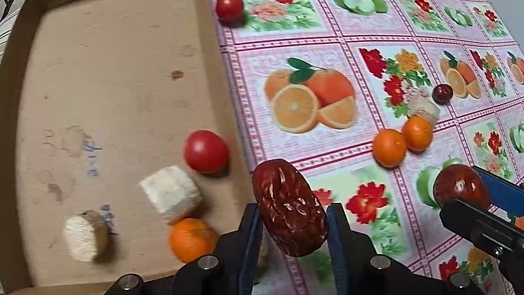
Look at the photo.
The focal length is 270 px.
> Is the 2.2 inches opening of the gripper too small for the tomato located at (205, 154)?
No
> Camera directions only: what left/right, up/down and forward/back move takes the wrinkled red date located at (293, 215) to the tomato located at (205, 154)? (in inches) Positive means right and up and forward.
-2.3, 0.9, 2.7
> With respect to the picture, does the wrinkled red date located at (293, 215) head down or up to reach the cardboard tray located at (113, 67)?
up
